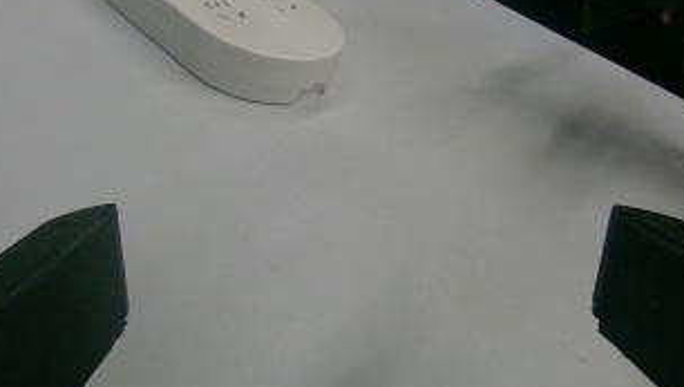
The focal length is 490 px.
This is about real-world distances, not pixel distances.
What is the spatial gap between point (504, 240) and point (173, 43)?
20.9 cm

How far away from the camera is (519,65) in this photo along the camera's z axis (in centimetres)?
44.8

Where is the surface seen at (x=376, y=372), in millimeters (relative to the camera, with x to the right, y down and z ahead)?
(12, 64, 175)

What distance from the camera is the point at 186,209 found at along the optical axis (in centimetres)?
19.9

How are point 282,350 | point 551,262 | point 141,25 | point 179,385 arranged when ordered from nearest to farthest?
point 179,385
point 282,350
point 551,262
point 141,25

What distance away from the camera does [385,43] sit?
390 millimetres

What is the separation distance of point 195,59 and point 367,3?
0.747 feet

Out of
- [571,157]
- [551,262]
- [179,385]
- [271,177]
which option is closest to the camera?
[179,385]

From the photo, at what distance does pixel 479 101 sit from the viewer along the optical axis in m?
0.368

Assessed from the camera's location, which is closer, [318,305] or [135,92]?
[318,305]

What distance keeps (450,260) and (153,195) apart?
13.7 cm

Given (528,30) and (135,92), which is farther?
(528,30)

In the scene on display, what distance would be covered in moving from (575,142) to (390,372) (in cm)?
26.9

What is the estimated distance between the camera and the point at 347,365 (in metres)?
0.173

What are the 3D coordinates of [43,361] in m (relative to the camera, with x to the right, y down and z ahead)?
(-0.040, 0.023, 0.063)

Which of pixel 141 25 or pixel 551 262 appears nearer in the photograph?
pixel 551 262

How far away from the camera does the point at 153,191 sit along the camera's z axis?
20.0 cm

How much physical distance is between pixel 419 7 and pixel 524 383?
38.1cm

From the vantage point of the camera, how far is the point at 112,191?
0.193 m

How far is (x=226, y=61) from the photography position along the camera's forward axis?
0.830 feet

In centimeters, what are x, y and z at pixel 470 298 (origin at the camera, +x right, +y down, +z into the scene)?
(5.6, 4.6, 21.8)

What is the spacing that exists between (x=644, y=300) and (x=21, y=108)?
0.781ft

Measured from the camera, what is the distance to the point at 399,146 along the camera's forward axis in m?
0.287
